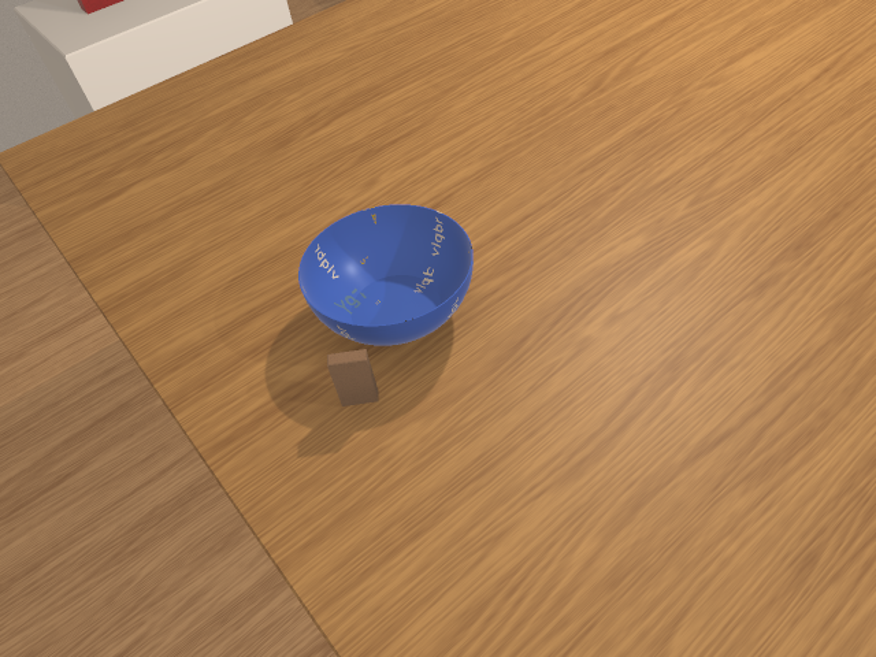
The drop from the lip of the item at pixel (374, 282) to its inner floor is 6.4 cm.
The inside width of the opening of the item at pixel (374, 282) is 16.1 cm.
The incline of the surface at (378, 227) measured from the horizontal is 71 degrees.
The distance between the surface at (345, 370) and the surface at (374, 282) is 15.4 cm.
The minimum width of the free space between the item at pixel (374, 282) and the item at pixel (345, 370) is 1.6 cm.
